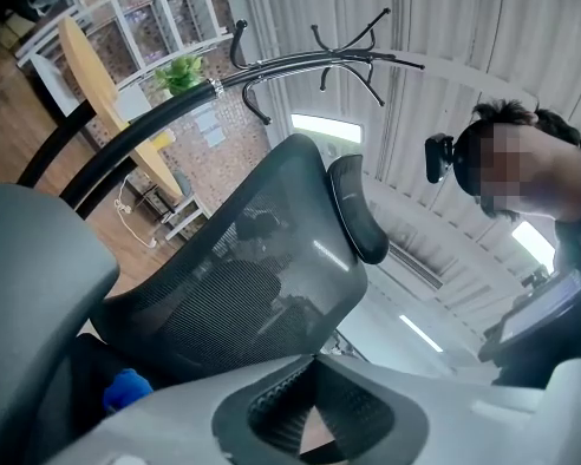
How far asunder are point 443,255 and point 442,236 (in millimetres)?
466

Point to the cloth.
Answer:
[124,388]

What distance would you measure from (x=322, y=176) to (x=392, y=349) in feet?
13.571

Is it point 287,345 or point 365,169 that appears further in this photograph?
point 365,169

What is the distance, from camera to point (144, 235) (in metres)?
1.916

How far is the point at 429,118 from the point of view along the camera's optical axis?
1.341 meters

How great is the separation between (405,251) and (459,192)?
4.077 feet

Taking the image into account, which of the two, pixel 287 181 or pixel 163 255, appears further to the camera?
pixel 163 255

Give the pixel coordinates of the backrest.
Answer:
(245, 266)

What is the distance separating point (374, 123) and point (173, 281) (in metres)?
2.468

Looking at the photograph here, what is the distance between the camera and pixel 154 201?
2.345 m

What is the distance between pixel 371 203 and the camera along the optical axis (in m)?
2.673

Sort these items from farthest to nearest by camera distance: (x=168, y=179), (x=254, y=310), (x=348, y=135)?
(x=348, y=135)
(x=168, y=179)
(x=254, y=310)

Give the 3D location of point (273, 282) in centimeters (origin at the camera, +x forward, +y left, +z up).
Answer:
(32.4, 3.3, -9.3)

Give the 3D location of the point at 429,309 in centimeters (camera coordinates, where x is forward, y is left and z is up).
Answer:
(236.7, -241.4, -128.7)

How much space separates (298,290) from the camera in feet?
1.194

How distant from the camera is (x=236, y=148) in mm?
2844

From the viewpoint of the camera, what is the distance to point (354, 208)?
47.6 centimetres

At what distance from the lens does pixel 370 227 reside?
51.7 centimetres
